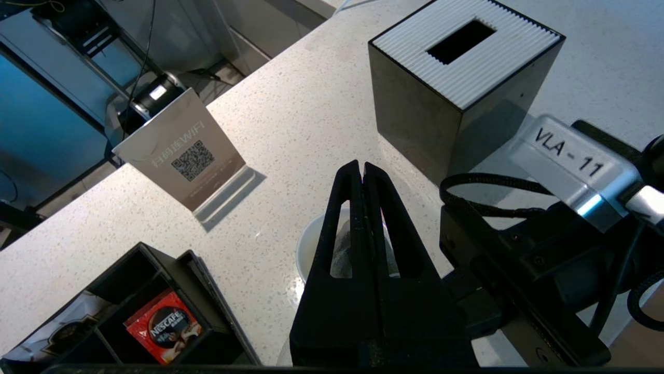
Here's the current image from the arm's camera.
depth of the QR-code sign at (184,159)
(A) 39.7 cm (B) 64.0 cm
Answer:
(A) 39.7 cm
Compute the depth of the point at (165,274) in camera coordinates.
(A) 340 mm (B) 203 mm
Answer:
(A) 340 mm
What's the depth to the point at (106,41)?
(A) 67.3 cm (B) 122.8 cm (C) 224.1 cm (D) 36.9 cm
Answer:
(B) 122.8 cm
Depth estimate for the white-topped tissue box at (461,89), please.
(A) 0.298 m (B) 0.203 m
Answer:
(A) 0.298 m
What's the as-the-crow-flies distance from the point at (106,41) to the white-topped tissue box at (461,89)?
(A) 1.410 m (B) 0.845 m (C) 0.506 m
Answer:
(A) 1.410 m
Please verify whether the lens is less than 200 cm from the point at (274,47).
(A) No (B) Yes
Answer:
(B) Yes
